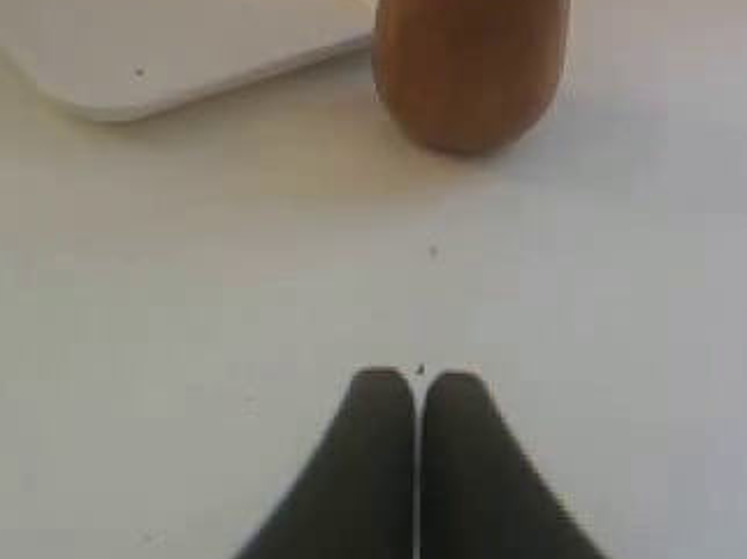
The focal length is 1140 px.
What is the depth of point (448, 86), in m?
0.414
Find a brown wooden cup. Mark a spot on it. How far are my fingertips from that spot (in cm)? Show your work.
Where the fingertips would meet: at (420, 504), depth ≈ 12.0 cm
Brown wooden cup: at (472, 5), depth ≈ 39.6 cm
Forward = object depth − fingertip depth = 39.6 − 12.0 = 27.6 cm
Right of the fingertips ≈ 2.1 cm
Down from the fingertips ≈ -9.5 cm
Distance = √(forward² + right² + down²) = √(27.6² + 2.1² + (-9.5)²) = 29.3 cm
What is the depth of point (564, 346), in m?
0.362
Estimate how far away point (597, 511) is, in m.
0.310
